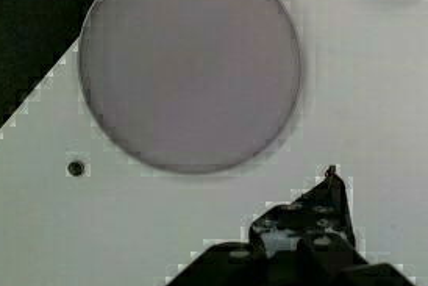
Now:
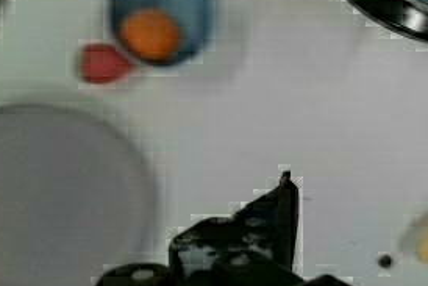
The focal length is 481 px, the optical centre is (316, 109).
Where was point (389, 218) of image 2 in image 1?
[122, 238]
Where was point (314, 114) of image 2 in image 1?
[92, 125]
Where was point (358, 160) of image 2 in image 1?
[115, 179]
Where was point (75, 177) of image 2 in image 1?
out of view
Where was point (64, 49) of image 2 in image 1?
out of view
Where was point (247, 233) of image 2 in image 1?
on the gripper
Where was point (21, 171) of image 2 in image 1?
out of view
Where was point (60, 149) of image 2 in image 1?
out of view
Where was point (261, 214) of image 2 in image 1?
on the gripper
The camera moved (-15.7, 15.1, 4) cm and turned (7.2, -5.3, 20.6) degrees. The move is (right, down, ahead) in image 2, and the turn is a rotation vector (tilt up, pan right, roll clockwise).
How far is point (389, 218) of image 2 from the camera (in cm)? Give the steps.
In image 1: (122, 238)
Lens distortion: small
Without the rotation = (122, 238) rotated by (-7.2, 5.3, -20.6) degrees = (232, 354)
Disparity in x = 232 - 389 = -157 px
Pixels from centre = 232 - 316 = -84 px
Depth = (focal length * move right - pixels from centre * move ahead) / disparity = (481 * (-15.7) - (-84) * 4) / (-157) = (-7551.7 - (-336)) / (-157) = -7215.7 / (-157) = 46.0 cm
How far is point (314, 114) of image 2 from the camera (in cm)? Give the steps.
In image 1: (92, 125)
Lens distortion: small
Without the rotation = (92, 125) rotated by (-7.2, 5.3, -20.6) degrees = (169, 252)
Disparity in x = 169 - 314 = -145 px
Pixels from centre = 169 - 316 = -147 px
Depth = (focal length * move right - pixels from centre * move ahead) / disparity = (481 * (-15.7) - (-147) * 4) / (-145) = (-7551.7 - (-588)) / (-145) = -6963.7 / (-145) = 48.0 cm
